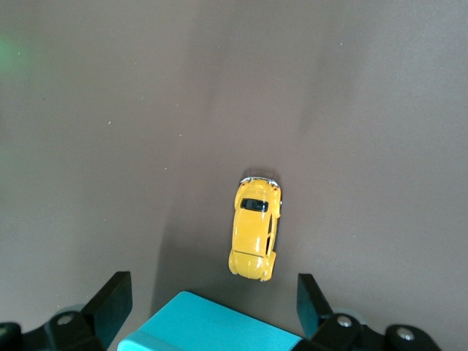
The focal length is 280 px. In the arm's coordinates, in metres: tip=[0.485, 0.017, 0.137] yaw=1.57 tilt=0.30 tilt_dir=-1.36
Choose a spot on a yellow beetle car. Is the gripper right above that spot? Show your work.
Yellow beetle car: pixel (257, 202)
Spot straight below the gripper: (256, 220)
Error right in the picture ≈ 0.000 m
Error up in the picture ≈ 0.016 m
Picture right, in the arm's axes = (cos(yaw), sin(yaw)) = (cos(1.57), sin(1.57)) = (0.001, 1.000)
Picture up, in the arm's axes = (-sin(yaw), cos(yaw)) = (-1.000, 0.001)
Move = error right * picture right + error up * picture up = 0.000 * (0.001, 1.000) + 0.016 * (-1.000, 0.001) = (-0.016, 0.000) m
Goal = tip + move = (0.485, 0.017) + (-0.016, 0.000) = (0.469, 0.017) m
Distance to move = sqrt((-0.016)^2 + 0.000^2) = 0.016 m
Lined up (within 0.02 m)? 0.016 < 0.02, so yes
